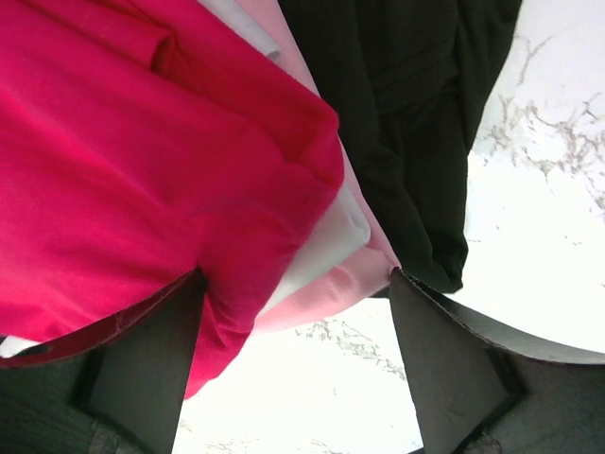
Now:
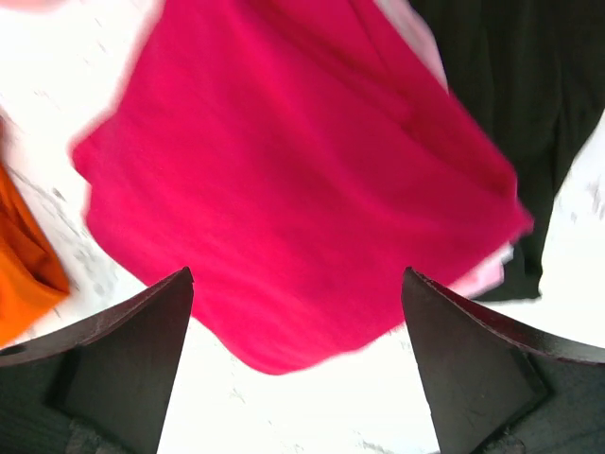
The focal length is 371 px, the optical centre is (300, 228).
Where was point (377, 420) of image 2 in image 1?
[342, 429]
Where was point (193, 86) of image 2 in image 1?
out of view
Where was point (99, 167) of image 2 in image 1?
out of view
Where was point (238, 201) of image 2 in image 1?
[78, 228]
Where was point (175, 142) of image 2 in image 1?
out of view
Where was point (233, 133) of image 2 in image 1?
[38, 128]
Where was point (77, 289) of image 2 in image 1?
out of view
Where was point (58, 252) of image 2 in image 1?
out of view
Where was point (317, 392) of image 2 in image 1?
[269, 411]
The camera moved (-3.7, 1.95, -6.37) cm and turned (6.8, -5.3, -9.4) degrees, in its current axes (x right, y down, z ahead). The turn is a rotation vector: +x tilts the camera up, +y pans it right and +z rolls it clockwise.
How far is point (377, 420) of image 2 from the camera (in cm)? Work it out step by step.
Match in image 1: (342, 429)
Lens distortion: small
Without the rotation = (342, 429) rotated by (-6.8, 5.3, 9.4) degrees = (341, 500)
Disparity in y = 500 - 420 = 80 px
Pixels from centre = 500 - 228 = 272 px
Depth = (focal length · move down - pixels from centre · move ahead) / disparity = (371 · 1.95 - 272 · (-6.37)) / 80 = (723.45 - (-1732.64)) / 80 = 2456.09 / 80 = 30.7 cm
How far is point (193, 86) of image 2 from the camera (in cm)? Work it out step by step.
Match in image 1: out of view, so can't triangulate
Depth by eye ≈ 20.4 cm
